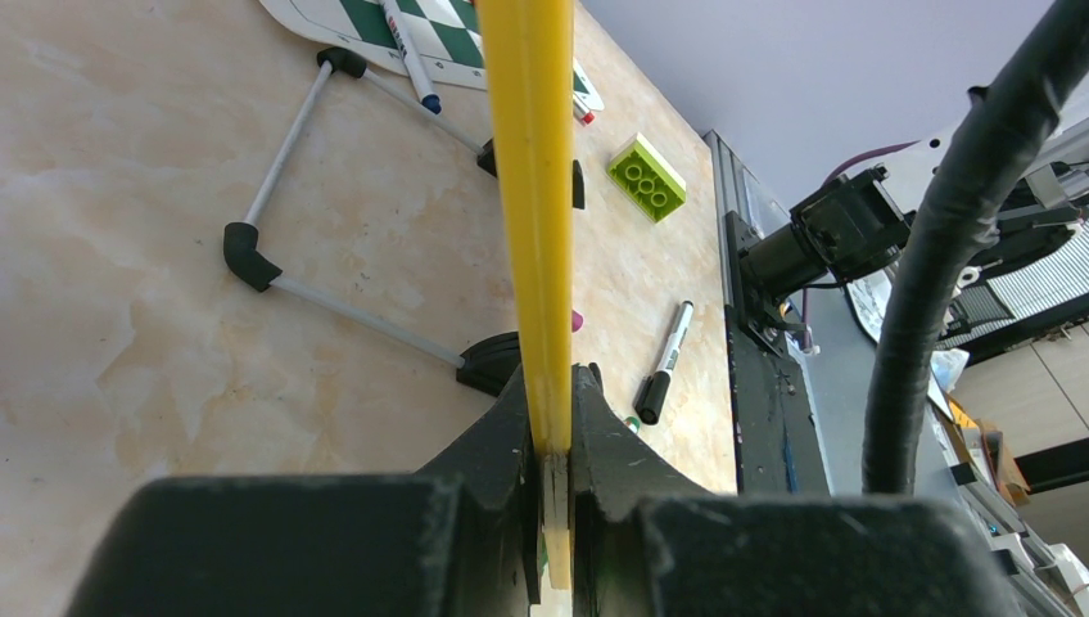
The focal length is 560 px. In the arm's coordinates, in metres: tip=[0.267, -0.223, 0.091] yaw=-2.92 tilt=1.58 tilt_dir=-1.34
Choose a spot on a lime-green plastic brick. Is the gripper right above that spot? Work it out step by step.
Lime-green plastic brick: pixel (645, 174)
Going straight down, the gripper lands at: (404, 481)
Offset right in the picture ~ 0.155 m
Offset up in the picture ~ 0.307 m
Picture right, in the arm's axes = (cos(yaw), sin(yaw)) = (cos(-2.92), sin(-2.92)) = (-0.976, -0.220)
Picture up, in the arm's axes = (-sin(yaw), cos(yaw)) = (0.220, -0.976)
Move = offset right * picture right + offset up * picture up = 0.155 * (-0.976, -0.220) + 0.307 * (0.220, -0.976) = (-0.084, -0.334) m
New position = tip + move = (0.267, -0.223) + (-0.084, -0.334) = (0.183, -0.557) m
Distance to move = sqrt((-0.084)**2 + (-0.334)**2) = 0.344 m
Lined up (within 0.02 m)? 0.344 >= 0.02, so no
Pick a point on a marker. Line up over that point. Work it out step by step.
Marker: pixel (425, 97)
Going straight down, the gripper lands at: (404, 481)
Offset right in the picture ~ -0.036 m (measured in the arm's xy plane; from this camera angle, the point appears right of the landing spot)
Offset up in the picture ~ 0.211 m
Picture right, in the arm's axes = (cos(yaw), sin(yaw)) = (cos(-2.92), sin(-2.92)) = (-0.976, -0.220)
Picture up, in the arm's axes = (-sin(yaw), cos(yaw)) = (0.220, -0.976)
Move = offset right * picture right + offset up * picture up = -0.036 * (-0.976, -0.220) + 0.211 * (0.220, -0.976) = (0.082, -0.198) m
New position = tip + move = (0.267, -0.223) + (0.082, -0.198) = (0.349, -0.421) m
Distance to move = sqrt(0.082**2 + (-0.198)**2) = 0.214 m
Lined up already (within 0.02 m)? 0.214 >= 0.02, so no
